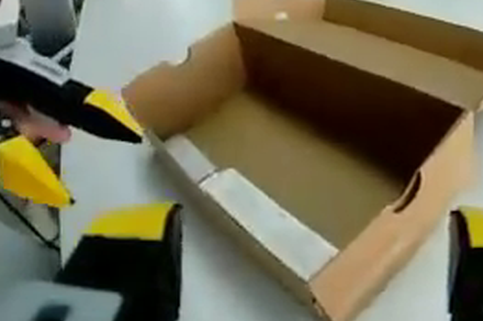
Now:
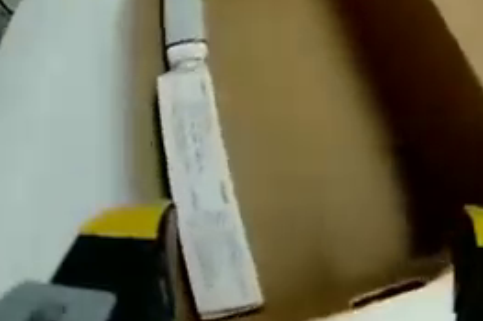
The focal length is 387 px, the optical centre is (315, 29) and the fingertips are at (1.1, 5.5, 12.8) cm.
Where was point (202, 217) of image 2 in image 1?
[278, 232]
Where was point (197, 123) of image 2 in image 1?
[243, 192]
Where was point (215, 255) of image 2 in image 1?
[301, 248]
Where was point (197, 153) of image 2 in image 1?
[251, 204]
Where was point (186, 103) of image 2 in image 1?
[230, 188]
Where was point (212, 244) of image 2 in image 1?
[295, 243]
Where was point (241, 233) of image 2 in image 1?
[306, 227]
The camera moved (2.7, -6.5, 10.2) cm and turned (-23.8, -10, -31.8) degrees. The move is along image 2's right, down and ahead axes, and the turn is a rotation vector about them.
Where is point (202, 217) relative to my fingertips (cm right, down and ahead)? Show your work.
In image 1: (278, 232)
Lens distortion: large, but it mostly cancels out here
Corrected for the turn = (278, 232) rotated by (23.8, 10, 31.8) degrees = (295, 35)
Shift in y = 35 − 217 = -182 px
Pixels from centre = 35 − 29 = 6 px
Depth = (focal length × move down − pixels from centre × move ahead) ÷ shift = (387 × (-6.5) − 6 × 10.2) ÷ (-182) = (-2515.5 − 61.2) ÷ (-182) = -2576.7 ÷ (-182) = 14.2 cm
Right of the camera ≈ -4.6 cm
Down from the camera ≈ 7.8 cm
From the fingertips = (right, down, depth) − fingertips = (-4.6, 7.8, 14.2) − (1.1, 5.5, 12.8) = (-5.7, 2.3, 1.4) cm
If I closed now, would that point be between the fingertips? no
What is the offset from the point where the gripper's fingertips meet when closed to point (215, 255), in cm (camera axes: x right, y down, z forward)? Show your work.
In image 1: (301, 248)
Lens distortion: large, but it mostly cancels out here
Corrected for the turn = (301, 248) rotated by (23.8, 10, 31.8) degrees = (305, 56)
Shift in y = 56 − 255 = -199 px
Pixels from centre = 56 − 29 = 27 px
Depth = (focal length × move down − pixels from centre × move ahead) ÷ shift = (387 × (-6.5) − 27 × 10.2) ÷ (-199) = (-2515.5 − 275.4) ÷ (-199) = -2790.9 ÷ (-199) = 14.0 cm
Right of the camera ≈ -4.2 cm
Down from the camera ≈ 9.6 cm
From the fingertips = (right, down, depth) − fingertips = (-4.2, 9.6, 14.0) − (1.1, 5.5, 12.8) = (-5.3, 4.1, 1.2) cm
If I closed now, would that point be between the fingertips? no
